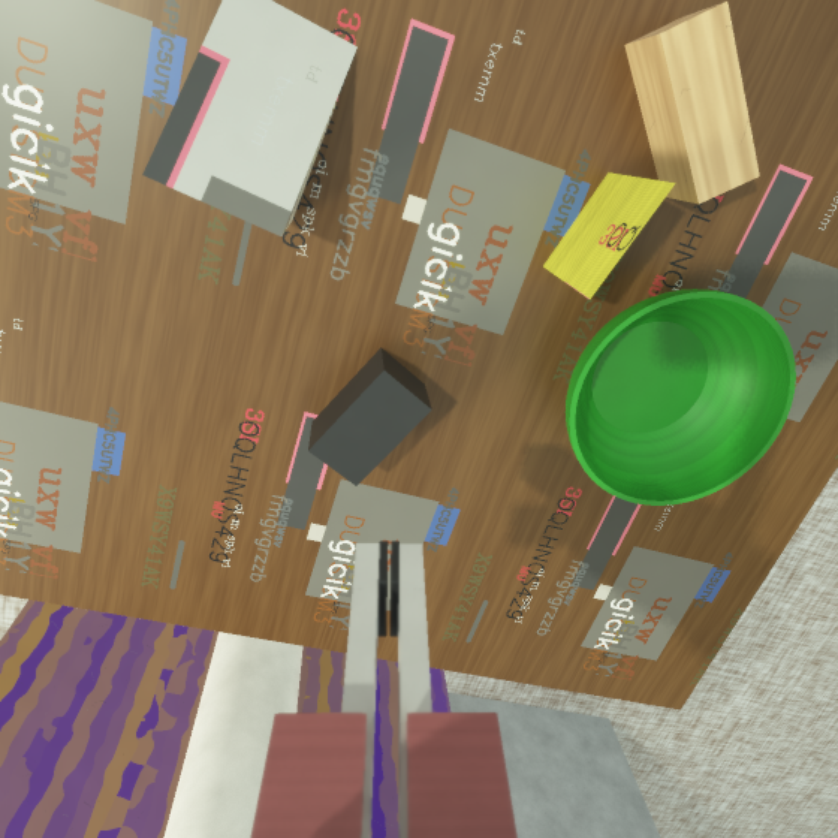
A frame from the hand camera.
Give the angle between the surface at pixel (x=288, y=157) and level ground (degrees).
32°
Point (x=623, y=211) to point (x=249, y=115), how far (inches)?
5.5 in
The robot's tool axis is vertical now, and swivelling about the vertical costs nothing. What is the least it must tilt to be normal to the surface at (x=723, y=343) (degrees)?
45°
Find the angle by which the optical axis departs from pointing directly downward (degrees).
25°
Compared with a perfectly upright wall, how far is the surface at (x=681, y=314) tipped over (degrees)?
47°
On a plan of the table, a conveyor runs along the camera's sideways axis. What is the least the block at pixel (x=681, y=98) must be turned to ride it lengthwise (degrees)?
66°
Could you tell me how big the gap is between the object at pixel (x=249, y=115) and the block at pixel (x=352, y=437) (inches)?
2.6 in
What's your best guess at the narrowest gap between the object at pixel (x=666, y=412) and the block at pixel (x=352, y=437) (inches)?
2.3 in
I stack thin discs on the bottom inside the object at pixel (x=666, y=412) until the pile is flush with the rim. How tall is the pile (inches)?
1.3 in
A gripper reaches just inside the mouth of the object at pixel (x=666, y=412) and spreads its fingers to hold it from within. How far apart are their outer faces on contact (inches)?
3.7 in
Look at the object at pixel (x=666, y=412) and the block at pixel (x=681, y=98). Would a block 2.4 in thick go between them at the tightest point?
no
